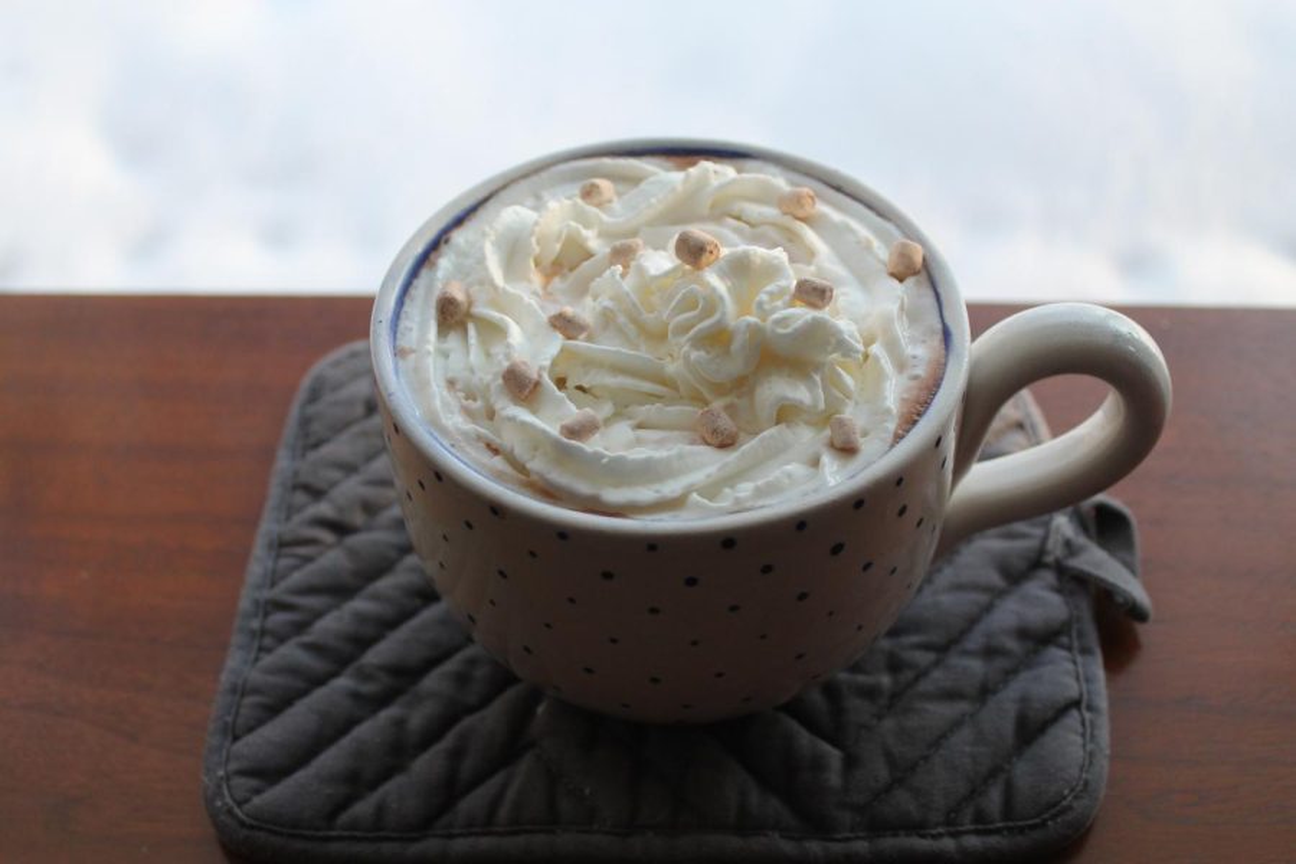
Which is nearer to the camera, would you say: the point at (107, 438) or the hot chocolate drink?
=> The hot chocolate drink
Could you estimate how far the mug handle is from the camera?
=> 43.3 centimetres
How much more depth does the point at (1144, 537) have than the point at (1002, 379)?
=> 8.7 centimetres
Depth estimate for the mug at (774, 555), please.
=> 38.2 centimetres
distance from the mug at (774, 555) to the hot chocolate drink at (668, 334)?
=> 5.2 centimetres
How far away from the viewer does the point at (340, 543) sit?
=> 49.5 centimetres
